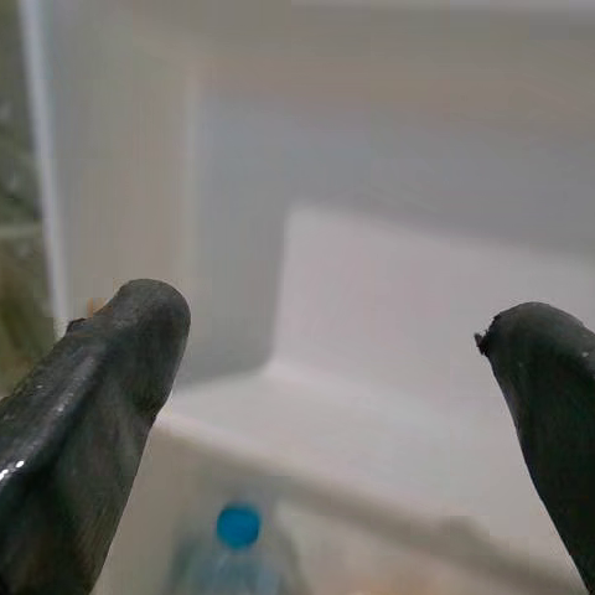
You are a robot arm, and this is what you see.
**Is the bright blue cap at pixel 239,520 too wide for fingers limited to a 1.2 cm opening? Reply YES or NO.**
YES

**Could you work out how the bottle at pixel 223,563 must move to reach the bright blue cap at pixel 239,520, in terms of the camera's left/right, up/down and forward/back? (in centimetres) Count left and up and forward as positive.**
(-1.2, 3.3, -0.7)

